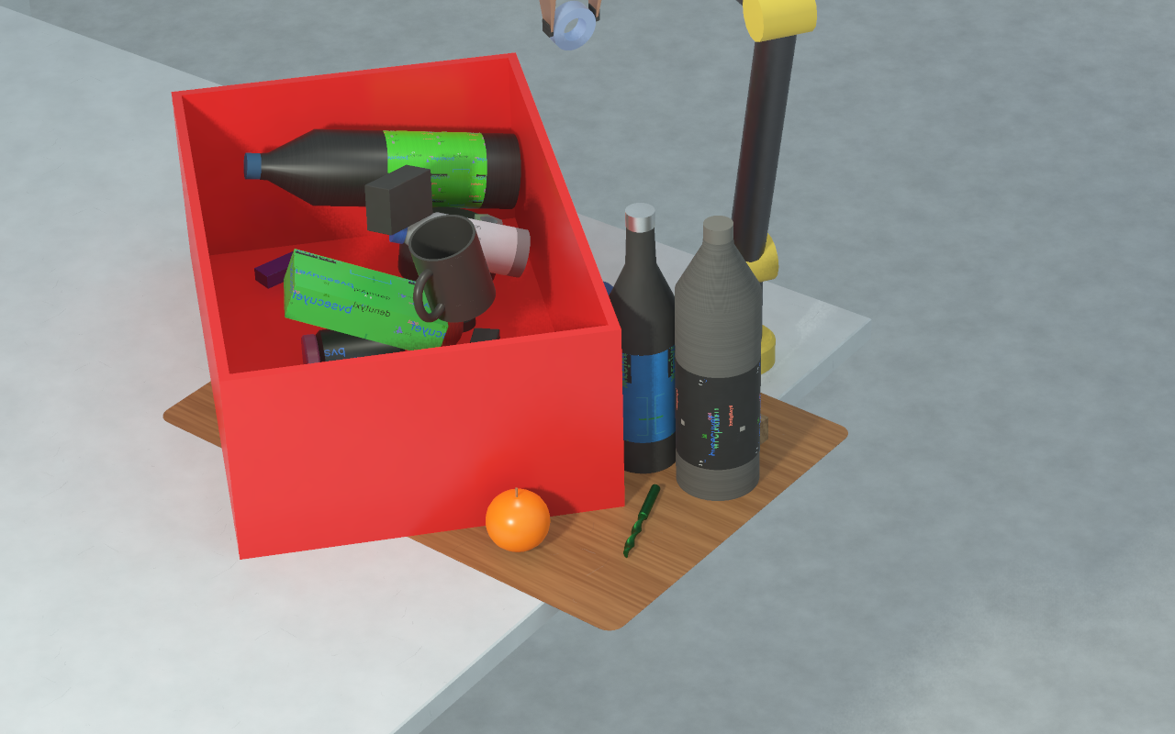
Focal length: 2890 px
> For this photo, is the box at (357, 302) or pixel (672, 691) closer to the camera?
The box at (357, 302)
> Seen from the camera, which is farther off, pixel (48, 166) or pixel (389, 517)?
Pixel (48, 166)
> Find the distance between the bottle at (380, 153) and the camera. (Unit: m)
About 3.28 m
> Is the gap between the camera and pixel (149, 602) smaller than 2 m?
No
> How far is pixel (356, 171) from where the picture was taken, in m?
About 3.28 m
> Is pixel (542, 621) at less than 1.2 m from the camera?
No
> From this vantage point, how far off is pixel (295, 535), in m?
About 2.94 m
